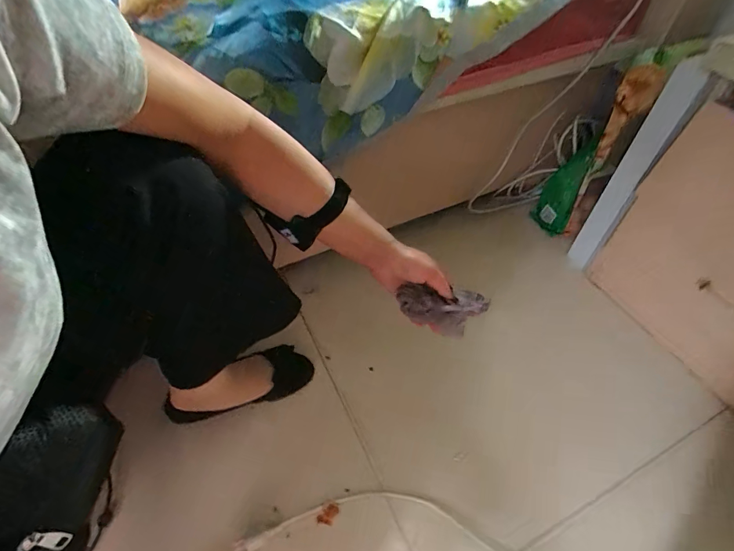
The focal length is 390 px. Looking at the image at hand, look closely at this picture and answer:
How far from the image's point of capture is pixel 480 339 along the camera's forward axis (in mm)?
1028

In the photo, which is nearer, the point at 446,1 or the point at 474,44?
the point at 446,1

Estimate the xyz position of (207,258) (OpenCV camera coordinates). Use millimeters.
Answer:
(-178, -18, 431)

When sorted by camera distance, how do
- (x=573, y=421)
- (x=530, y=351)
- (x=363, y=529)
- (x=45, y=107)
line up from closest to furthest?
(x=45, y=107) < (x=363, y=529) < (x=573, y=421) < (x=530, y=351)

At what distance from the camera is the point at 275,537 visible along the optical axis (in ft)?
1.74

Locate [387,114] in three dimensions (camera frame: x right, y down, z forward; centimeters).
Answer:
(2.9, -23.3, 56.1)

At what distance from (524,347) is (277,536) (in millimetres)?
683

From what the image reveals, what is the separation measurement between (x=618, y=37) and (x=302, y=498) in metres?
0.89

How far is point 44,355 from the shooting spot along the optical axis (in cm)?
21.4

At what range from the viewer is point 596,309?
0.80 metres

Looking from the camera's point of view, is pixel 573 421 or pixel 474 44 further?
pixel 573 421

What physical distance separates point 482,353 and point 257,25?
0.88 metres

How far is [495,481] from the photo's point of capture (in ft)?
2.62

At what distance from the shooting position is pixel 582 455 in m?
0.79

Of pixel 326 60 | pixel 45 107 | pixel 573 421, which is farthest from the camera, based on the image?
pixel 573 421

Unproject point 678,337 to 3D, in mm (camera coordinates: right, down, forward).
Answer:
(545, 108, 676)

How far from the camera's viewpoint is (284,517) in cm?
55.3

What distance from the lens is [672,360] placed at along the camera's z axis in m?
0.70

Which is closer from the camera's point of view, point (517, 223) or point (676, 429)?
point (676, 429)

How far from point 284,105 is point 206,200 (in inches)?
6.77

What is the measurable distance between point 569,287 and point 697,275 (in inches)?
9.91

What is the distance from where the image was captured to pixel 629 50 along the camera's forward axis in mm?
669

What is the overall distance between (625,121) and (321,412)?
0.69 meters
